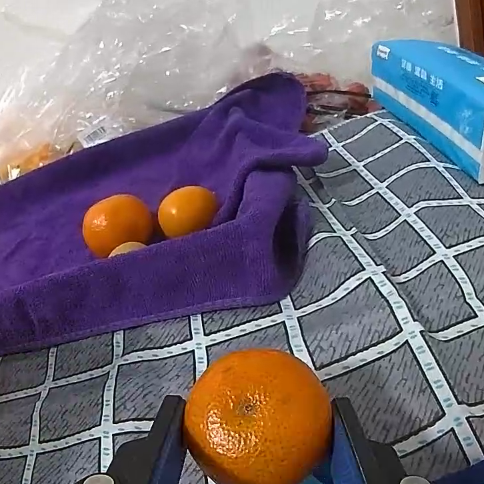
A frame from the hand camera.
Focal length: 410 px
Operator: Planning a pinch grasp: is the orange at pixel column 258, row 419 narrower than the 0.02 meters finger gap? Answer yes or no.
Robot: No.
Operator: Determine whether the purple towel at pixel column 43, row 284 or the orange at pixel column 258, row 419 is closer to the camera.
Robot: orange
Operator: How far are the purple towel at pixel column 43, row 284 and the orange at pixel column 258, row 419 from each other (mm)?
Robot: 143
